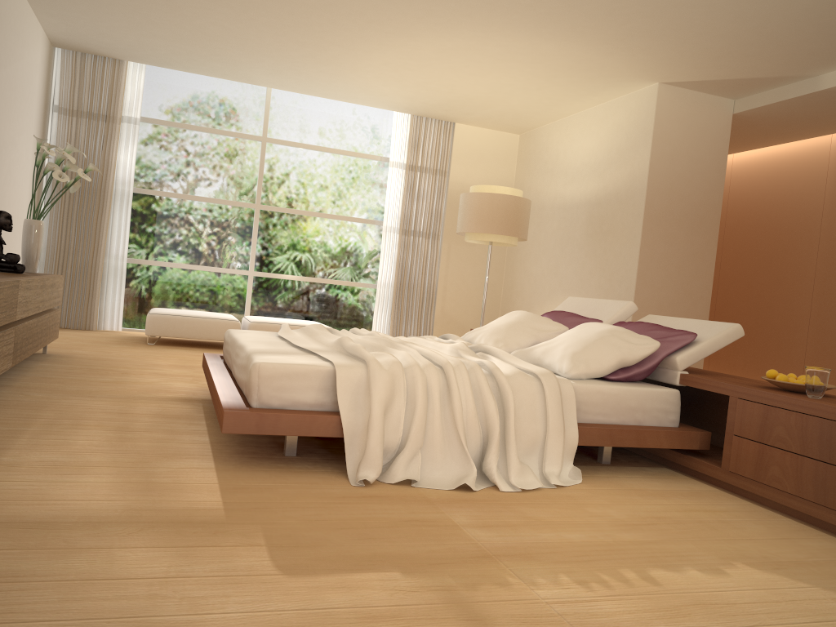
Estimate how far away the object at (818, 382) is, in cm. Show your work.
Opposite edges: (817, 366), (817, 398)
True span ≈ 14.8 cm
Span in pixels = 398 − 366 = 32 px
Focal length ≈ 720 px
Depth = focal length × true span ÷ span in pixels = 720 × 14.8 ÷ 32 = 333.0 cm
